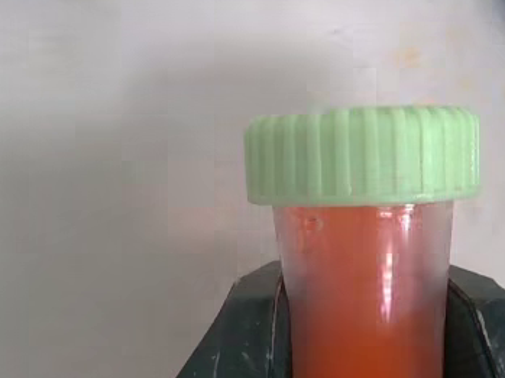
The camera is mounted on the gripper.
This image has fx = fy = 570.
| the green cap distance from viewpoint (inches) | 2.9 |
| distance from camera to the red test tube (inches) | 3.0 |
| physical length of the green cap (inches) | 1.3 |
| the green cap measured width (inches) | 0.5 |
